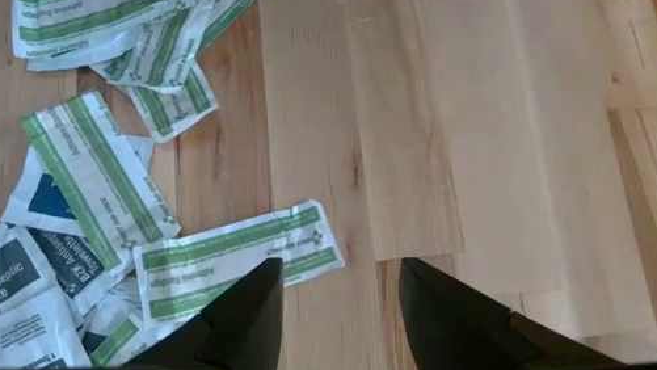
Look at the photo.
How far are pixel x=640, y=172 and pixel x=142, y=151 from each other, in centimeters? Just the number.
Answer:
24.9
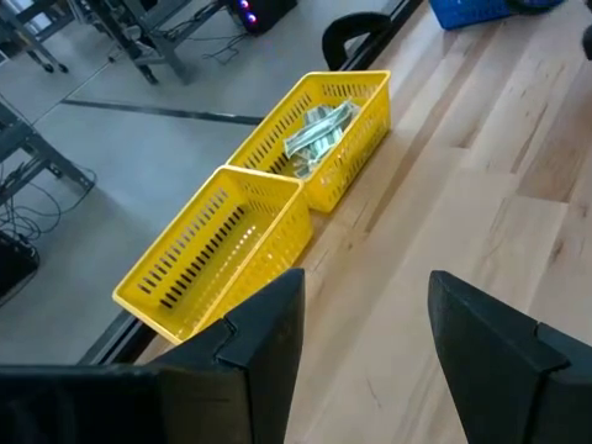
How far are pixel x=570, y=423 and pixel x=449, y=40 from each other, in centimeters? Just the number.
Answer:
51.8
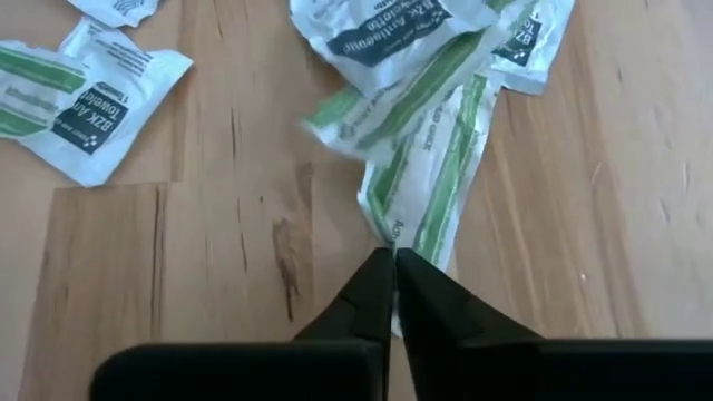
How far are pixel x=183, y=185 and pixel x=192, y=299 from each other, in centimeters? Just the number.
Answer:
3.7
